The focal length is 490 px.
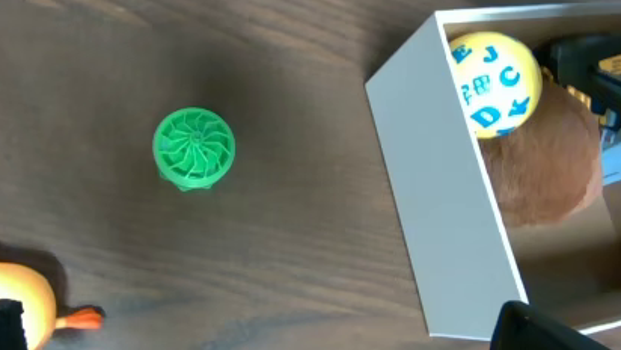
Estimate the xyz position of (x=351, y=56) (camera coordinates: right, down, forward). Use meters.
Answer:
(0.031, -0.093, 0.386)

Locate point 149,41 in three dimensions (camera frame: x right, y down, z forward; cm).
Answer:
(-11.5, -9.6, 33.7)

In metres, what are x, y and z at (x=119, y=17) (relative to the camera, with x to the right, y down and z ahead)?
(-0.137, -0.113, 0.335)

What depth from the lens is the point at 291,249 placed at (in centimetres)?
33.1

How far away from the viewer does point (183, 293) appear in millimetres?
302

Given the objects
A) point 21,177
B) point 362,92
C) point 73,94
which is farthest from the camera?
point 362,92

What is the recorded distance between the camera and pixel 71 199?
0.964 ft

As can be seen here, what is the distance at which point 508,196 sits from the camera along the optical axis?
0.341 meters

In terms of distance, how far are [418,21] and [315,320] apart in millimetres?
254

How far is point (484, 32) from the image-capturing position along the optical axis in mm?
309

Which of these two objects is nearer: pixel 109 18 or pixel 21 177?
pixel 21 177

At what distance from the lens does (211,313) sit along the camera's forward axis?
0.999 feet

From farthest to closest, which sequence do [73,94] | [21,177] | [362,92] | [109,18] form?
[362,92]
[109,18]
[73,94]
[21,177]

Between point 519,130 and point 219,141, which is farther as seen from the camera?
point 519,130

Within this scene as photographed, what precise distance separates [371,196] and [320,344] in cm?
10.7

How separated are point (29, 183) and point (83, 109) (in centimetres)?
5.9

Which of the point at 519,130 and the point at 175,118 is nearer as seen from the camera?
the point at 175,118

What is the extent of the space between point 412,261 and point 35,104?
27.6cm

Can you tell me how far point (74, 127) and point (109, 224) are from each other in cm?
6.9

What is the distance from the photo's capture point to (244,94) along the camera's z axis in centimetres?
35.0

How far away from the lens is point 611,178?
38.2 centimetres

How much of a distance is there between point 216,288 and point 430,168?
15.4 cm

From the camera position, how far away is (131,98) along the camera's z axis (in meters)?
0.322
